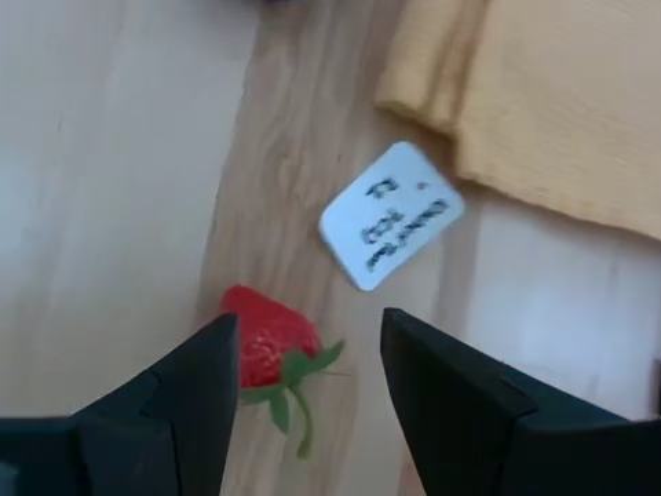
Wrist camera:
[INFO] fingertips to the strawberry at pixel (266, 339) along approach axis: 12 mm
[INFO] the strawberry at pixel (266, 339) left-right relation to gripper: left
